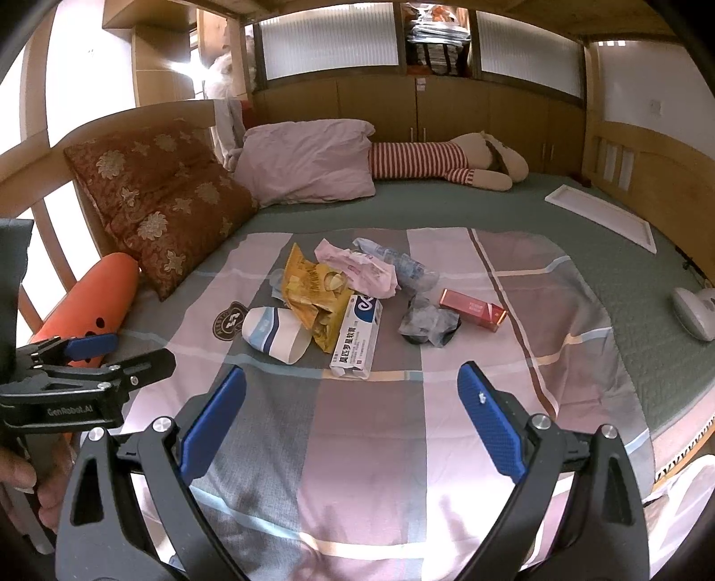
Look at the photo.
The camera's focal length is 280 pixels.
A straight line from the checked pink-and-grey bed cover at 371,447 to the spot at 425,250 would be 16 inches long.
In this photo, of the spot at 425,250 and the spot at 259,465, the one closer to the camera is the spot at 259,465.
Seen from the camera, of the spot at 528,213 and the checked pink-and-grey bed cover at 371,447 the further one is the spot at 528,213.
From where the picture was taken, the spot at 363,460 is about 9 inches away.
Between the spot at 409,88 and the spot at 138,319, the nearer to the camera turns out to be the spot at 138,319.
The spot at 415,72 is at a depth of 41 inches.
